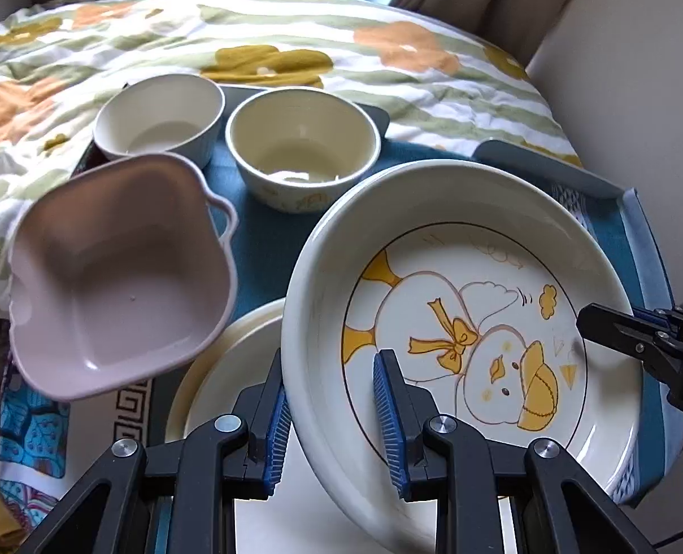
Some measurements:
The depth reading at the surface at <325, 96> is 0.28 m.
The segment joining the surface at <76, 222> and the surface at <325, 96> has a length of 0.23 m.
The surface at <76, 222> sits 0.20 m from the camera.
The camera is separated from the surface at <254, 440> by 0.07 m.
